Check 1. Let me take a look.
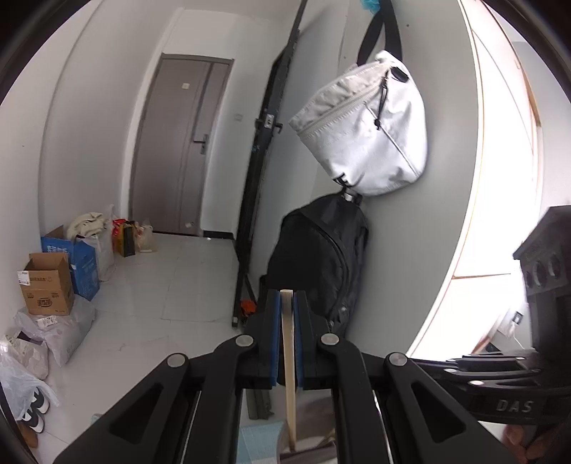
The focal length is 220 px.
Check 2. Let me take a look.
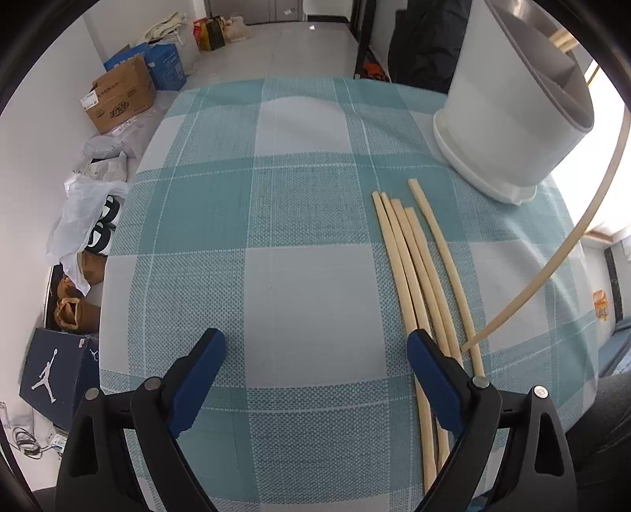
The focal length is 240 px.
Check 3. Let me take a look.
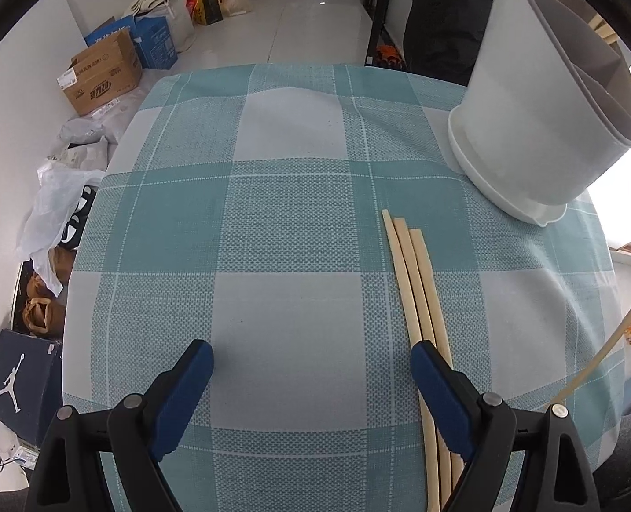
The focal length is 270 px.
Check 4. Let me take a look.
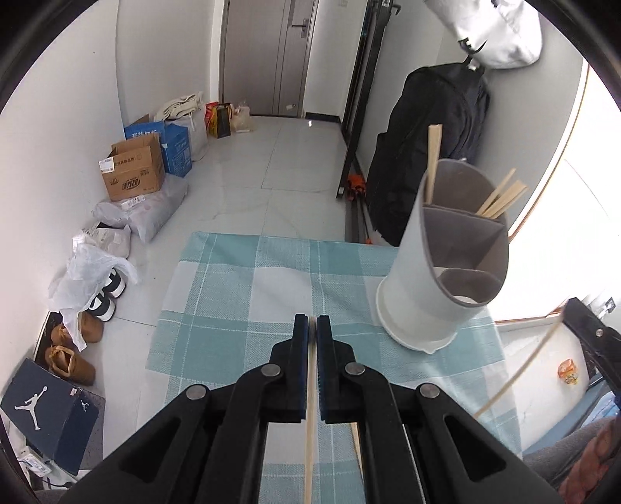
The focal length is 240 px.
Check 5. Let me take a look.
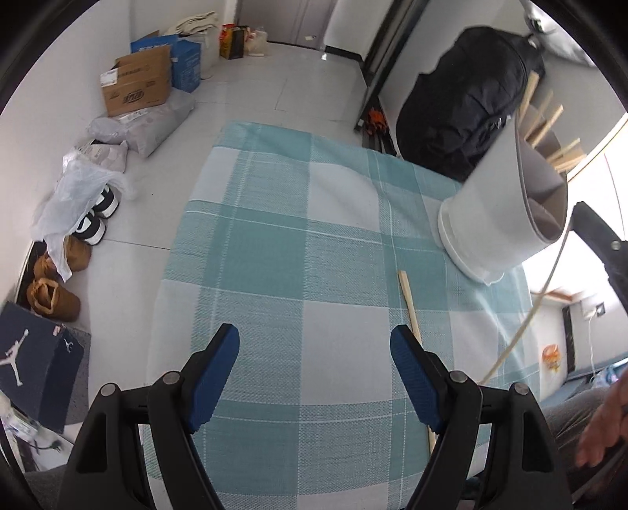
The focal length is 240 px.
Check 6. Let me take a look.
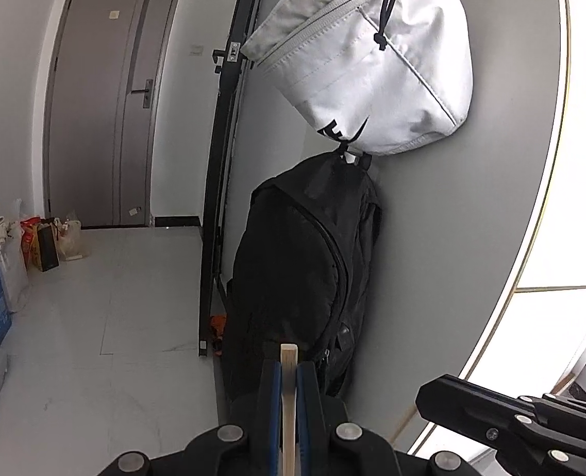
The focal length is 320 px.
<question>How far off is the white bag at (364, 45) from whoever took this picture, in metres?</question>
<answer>Roughly 0.24 metres.</answer>
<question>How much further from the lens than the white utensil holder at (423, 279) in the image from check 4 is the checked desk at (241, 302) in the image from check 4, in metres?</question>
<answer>Roughly 0.08 metres.</answer>
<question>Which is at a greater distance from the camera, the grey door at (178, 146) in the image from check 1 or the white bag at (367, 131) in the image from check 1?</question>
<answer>The grey door.</answer>
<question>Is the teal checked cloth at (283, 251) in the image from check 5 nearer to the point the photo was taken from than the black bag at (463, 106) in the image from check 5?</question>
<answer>Yes.</answer>
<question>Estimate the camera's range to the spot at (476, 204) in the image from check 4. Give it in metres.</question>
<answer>Roughly 0.20 metres.</answer>
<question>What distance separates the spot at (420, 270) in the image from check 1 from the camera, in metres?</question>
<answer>Roughly 0.31 metres.</answer>
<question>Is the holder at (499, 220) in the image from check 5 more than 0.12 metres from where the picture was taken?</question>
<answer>Yes.</answer>
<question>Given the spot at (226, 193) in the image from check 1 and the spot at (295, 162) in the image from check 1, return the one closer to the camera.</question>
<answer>The spot at (295, 162) in the image from check 1.</answer>
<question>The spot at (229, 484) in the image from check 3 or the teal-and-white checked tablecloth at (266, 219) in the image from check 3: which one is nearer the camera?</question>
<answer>The spot at (229, 484) in the image from check 3.</answer>
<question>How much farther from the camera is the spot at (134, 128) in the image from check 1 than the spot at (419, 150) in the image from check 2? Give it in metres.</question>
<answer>1.45 metres.</answer>
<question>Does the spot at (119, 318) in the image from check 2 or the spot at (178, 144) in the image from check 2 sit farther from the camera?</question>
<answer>The spot at (178, 144) in the image from check 2.</answer>
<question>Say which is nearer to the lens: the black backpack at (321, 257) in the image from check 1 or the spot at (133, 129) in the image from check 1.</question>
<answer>The black backpack at (321, 257) in the image from check 1.</answer>
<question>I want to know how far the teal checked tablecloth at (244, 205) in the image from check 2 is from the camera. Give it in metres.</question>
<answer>Roughly 0.14 metres.</answer>
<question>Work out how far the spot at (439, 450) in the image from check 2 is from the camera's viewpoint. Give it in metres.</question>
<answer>Roughly 0.09 metres.</answer>
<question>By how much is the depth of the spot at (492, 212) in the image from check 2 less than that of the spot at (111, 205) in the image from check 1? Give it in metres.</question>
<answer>1.39 metres.</answer>
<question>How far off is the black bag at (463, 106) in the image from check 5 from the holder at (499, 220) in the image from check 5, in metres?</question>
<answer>Roughly 0.33 metres.</answer>
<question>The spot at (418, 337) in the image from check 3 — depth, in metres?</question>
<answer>Roughly 0.12 metres.</answer>
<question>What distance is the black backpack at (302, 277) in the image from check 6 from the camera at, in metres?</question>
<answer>Roughly 0.36 metres.</answer>
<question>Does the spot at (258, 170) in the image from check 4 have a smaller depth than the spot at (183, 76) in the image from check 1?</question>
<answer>Yes.</answer>
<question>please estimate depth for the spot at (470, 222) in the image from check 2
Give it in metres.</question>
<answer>Roughly 0.14 metres.</answer>
